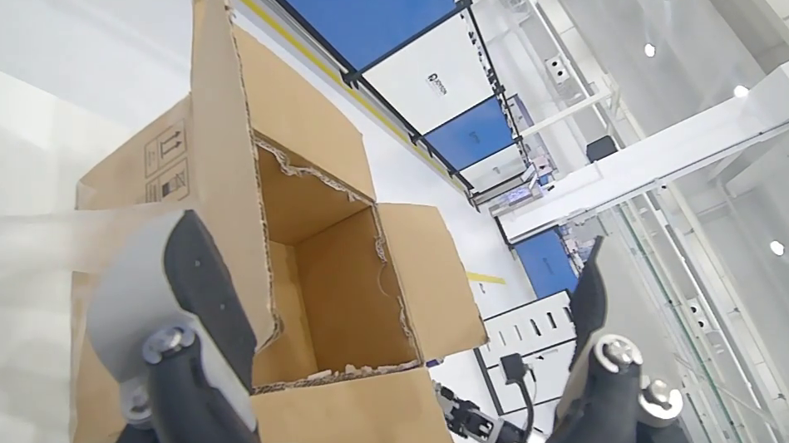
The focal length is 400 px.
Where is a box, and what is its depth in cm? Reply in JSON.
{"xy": [342, 280], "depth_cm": 55.4}
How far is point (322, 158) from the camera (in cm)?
46.5
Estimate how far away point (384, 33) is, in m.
2.923
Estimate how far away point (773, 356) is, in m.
5.450
